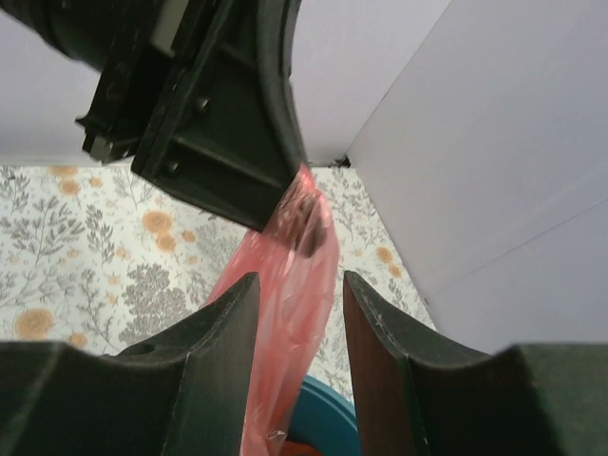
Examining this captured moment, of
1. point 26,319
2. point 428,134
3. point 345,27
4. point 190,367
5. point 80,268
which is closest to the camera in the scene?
point 190,367

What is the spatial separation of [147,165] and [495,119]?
625 mm

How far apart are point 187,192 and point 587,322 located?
0.608 meters

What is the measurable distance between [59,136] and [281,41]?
60.4 centimetres

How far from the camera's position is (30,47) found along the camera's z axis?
18.68 inches

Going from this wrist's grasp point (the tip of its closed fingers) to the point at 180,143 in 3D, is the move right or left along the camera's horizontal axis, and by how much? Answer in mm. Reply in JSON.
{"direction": "left", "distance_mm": 47}

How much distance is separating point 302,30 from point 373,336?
0.621 meters

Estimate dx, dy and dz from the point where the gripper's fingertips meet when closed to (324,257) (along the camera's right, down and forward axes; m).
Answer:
(0.011, -0.007, 0.023)

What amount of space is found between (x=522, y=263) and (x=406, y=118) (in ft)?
1.188

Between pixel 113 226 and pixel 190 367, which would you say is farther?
pixel 113 226

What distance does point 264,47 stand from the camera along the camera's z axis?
130 millimetres

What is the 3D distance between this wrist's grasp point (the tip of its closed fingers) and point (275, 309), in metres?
0.028

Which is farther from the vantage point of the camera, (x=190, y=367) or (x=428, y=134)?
(x=428, y=134)

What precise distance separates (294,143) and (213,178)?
0.038 m

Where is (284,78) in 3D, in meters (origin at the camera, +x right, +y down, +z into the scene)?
(-0.008, -0.063, 0.153)

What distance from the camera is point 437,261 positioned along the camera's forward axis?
28.89 inches

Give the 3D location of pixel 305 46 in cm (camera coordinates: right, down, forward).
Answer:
(0.2, -31.3, 62.5)

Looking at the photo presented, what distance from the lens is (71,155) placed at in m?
0.631

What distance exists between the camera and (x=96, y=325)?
1.614 feet

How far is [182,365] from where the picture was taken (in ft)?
0.192

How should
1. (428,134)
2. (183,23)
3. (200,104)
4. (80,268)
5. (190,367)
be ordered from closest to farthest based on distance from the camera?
1. (190,367)
2. (183,23)
3. (200,104)
4. (80,268)
5. (428,134)

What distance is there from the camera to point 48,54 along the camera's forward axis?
490 millimetres

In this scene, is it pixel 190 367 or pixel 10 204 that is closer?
pixel 190 367

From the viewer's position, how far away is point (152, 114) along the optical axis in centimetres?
14.0

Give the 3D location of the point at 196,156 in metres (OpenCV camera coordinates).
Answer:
(-0.044, -0.031, 0.152)

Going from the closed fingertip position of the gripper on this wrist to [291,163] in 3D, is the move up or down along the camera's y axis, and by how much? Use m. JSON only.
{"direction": "up", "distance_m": 0.047}

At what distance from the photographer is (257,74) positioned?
0.446 ft
